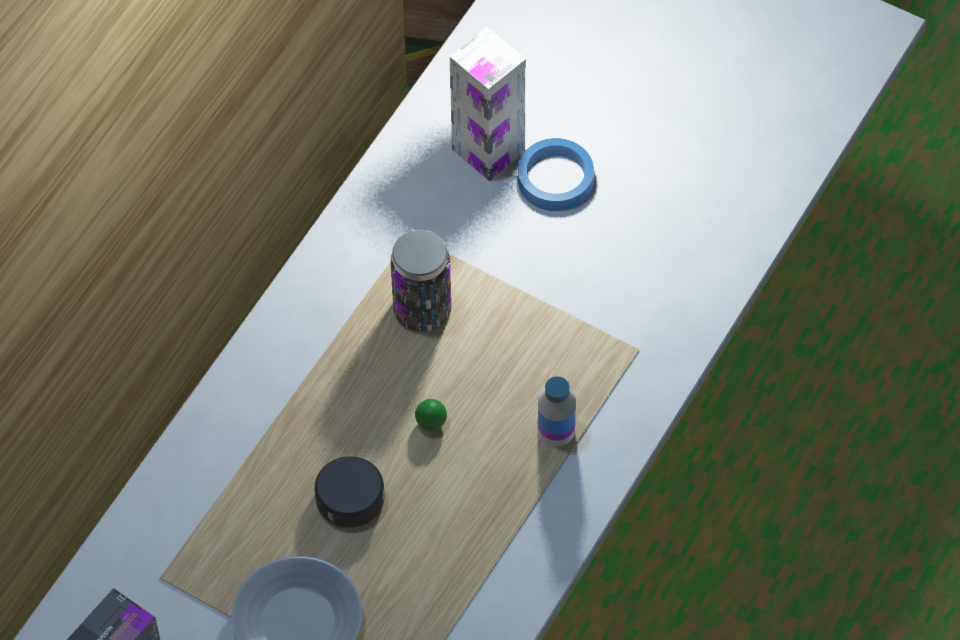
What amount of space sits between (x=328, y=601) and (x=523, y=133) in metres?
0.701

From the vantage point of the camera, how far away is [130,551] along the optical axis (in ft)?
12.946

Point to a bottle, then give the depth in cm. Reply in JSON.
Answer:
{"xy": [556, 412], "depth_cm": 394.8}

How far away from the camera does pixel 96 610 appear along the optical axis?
3732mm

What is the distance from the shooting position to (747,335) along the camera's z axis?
5.111 m

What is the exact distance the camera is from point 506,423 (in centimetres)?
403.3

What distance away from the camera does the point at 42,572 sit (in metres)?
4.725

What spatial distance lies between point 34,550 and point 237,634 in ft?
2.868

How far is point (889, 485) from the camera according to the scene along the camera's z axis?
4.967m

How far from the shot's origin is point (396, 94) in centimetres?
519.9

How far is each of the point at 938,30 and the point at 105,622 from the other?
2239 millimetres

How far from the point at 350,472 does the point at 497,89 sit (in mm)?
522

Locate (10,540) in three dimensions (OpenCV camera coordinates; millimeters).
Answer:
(-662, 311, 4561)

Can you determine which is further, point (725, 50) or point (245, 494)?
point (725, 50)

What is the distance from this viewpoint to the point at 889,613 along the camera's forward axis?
15.920ft

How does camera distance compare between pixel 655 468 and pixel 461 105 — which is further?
pixel 655 468

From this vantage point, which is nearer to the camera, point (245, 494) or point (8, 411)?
point (245, 494)

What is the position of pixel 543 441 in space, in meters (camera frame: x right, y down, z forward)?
(0.079, 0.151, 4.017)
